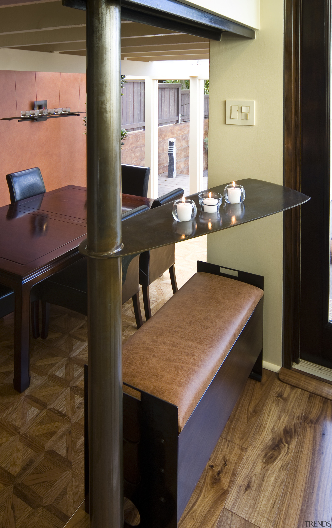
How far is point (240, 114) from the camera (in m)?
1.916
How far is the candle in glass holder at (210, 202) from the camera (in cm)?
135.3
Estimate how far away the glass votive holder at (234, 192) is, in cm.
144.5
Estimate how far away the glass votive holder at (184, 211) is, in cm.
125.3
